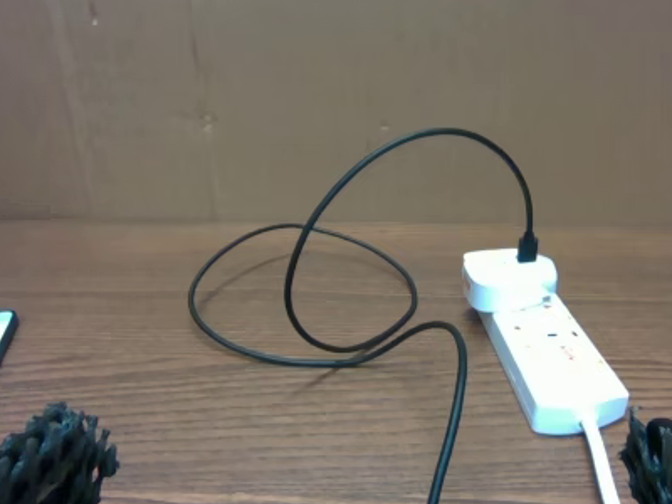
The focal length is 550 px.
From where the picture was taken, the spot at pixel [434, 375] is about 38.5 centimetres away.
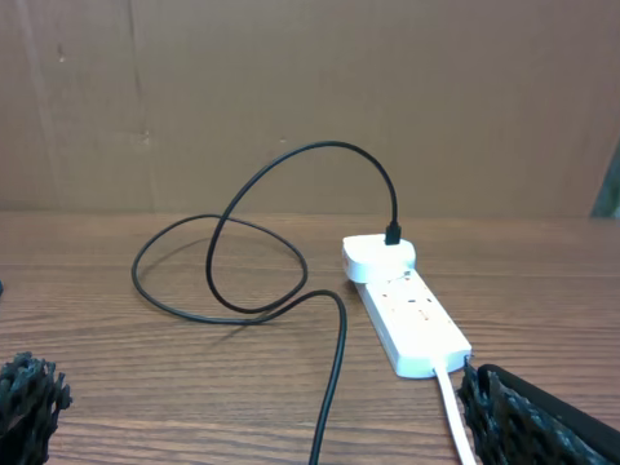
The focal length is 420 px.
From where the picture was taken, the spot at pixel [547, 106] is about 58.6 centimetres away.
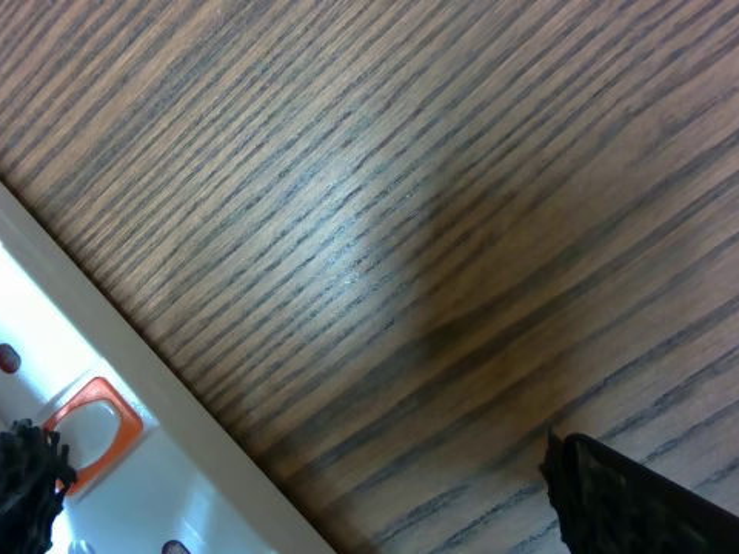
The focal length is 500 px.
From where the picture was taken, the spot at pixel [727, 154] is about 10.5 centimetres away.
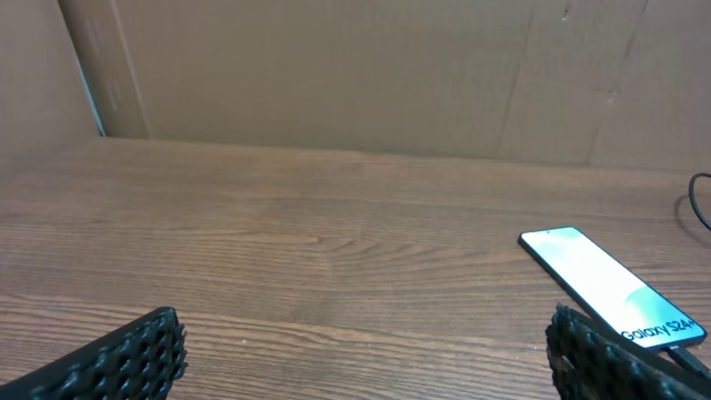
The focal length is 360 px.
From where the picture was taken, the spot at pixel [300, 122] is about 63.8 centimetres away.
